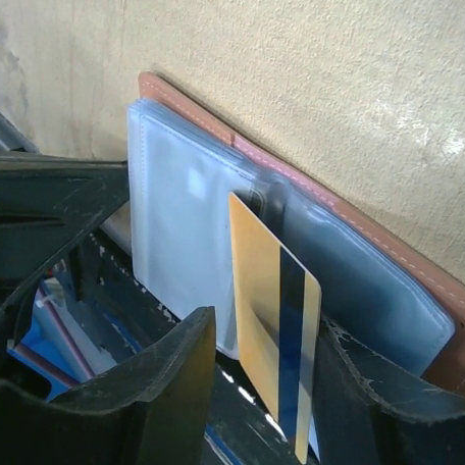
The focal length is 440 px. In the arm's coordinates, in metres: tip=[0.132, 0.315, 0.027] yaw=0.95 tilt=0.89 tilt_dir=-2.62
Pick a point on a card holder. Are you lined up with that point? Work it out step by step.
Card holder: at (188, 169)
Where the gripper would land if it went straight down: (260, 320)
Gap right in the image ≈ -0.044 m
Gap up in the image ≈ 0.040 m
Image right, in the arm's axes = (cos(yaw), sin(yaw)) = (cos(0.95), sin(0.95)) = (0.582, 0.813)
Image up, in the arm's axes = (-sin(yaw), cos(yaw)) = (-0.813, 0.582)
Move = gap right × image right + gap up × image up = -0.044 × (0.582, 0.813) + 0.040 × (-0.813, 0.582) = (-0.058, -0.012) m
Target = tip + move = (0.132, 0.315) + (-0.058, -0.012) = (0.074, 0.303) m
Distance to move = √((-0.058)² + (-0.012)²) = 0.059 m
Lined up (within 0.02 m)? 0.059 ≥ 0.02, so no
